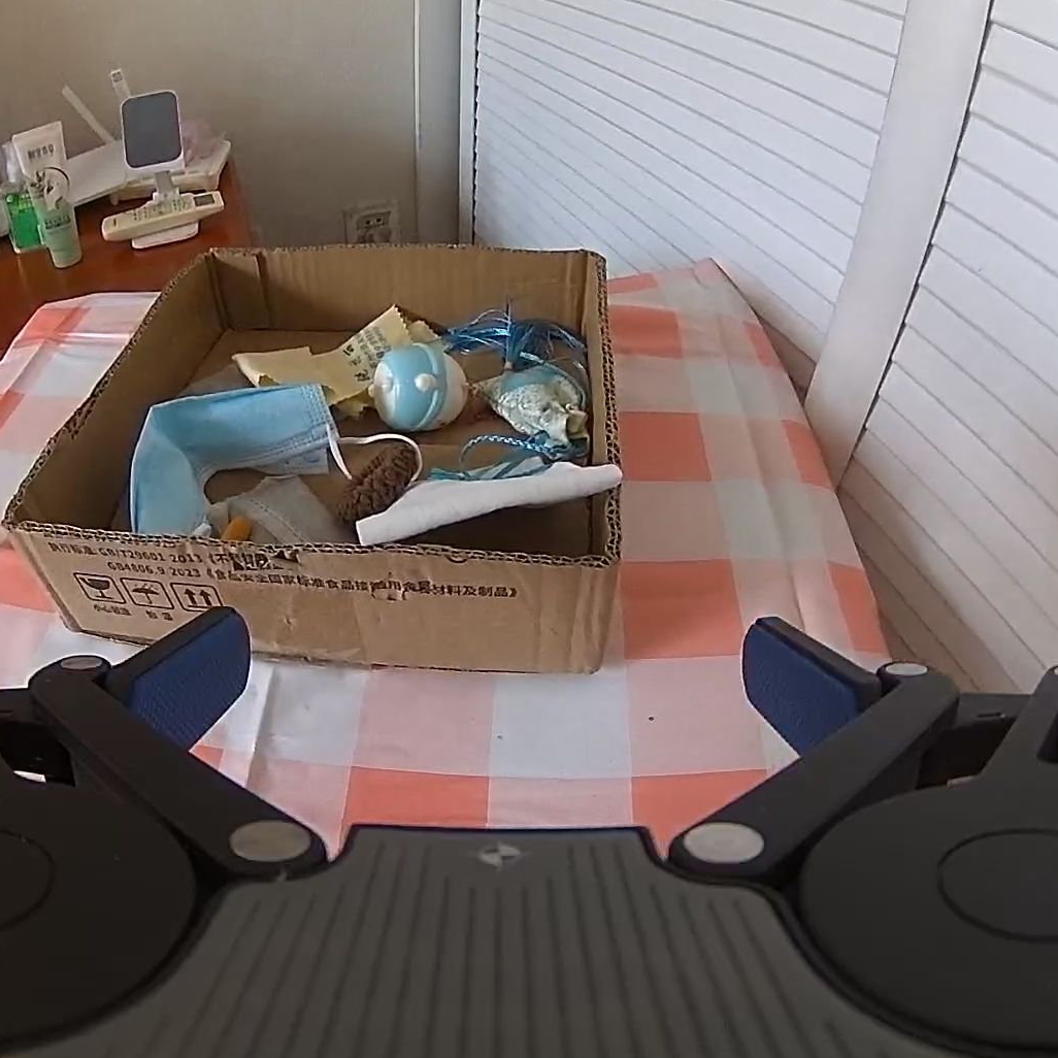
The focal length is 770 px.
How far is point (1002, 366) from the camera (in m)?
0.32
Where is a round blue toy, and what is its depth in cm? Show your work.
Position in the image: (421, 389)
Opposite edges: (372, 399), (464, 375)
Apparent size = √((464 - 372)² + (399 - 375)²) = 95 px
Physical size ≈ 4.9 cm
Distance = focal length · physical size / apparent size = 770 · 4.9 / 95 = 39.7 cm
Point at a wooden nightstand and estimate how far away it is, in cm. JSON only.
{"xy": [8, 291], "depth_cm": 67.5}
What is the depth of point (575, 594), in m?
0.27
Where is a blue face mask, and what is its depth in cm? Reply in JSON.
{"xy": [215, 436], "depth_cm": 35.7}
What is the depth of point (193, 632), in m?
0.11
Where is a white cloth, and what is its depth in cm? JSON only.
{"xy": [494, 497], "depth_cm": 27.0}
